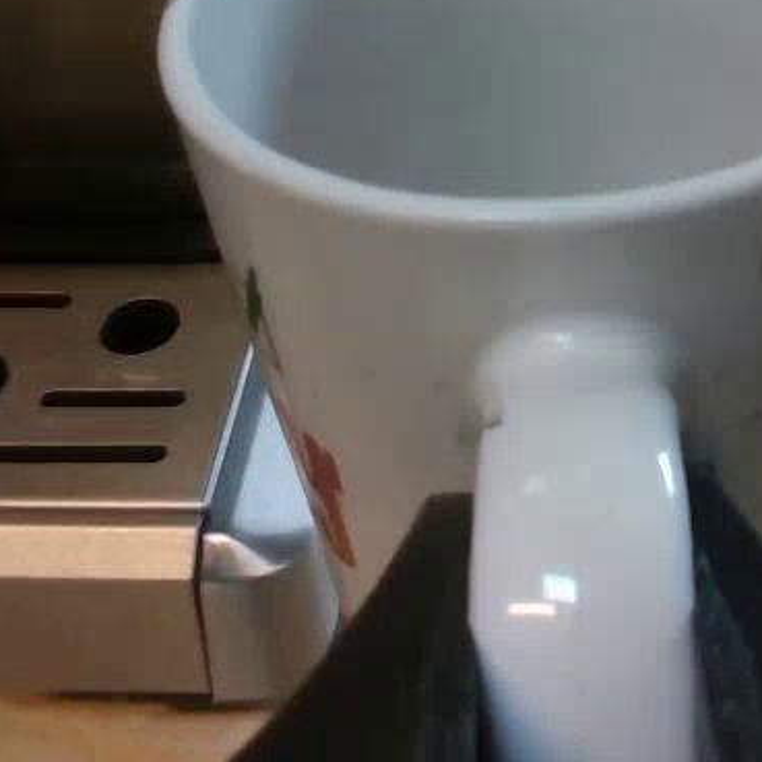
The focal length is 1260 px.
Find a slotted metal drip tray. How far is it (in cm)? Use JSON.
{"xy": [85, 513], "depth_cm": 27.6}
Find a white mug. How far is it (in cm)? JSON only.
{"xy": [568, 110], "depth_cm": 17.9}
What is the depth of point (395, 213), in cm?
10.3
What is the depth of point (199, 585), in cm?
27.1
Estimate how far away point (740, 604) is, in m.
0.08
